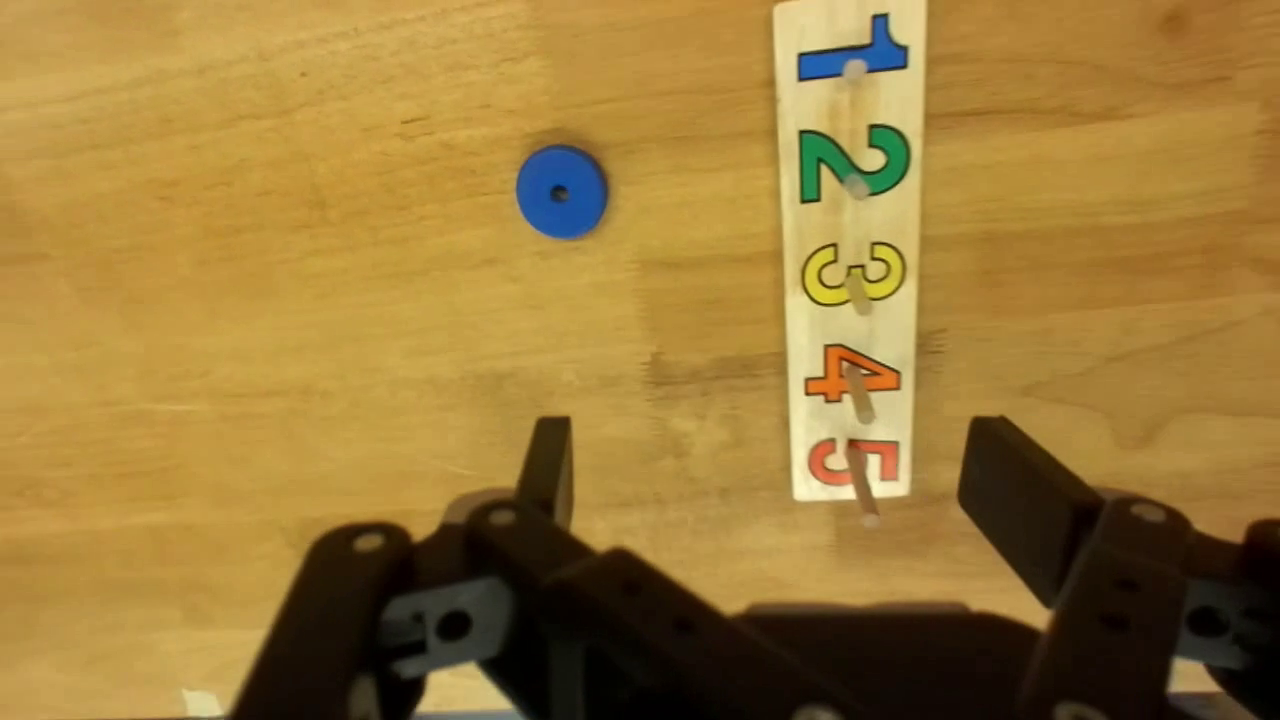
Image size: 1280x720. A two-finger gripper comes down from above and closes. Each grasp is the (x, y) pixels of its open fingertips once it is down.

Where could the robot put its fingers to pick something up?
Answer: [[830, 492], [892, 474]]

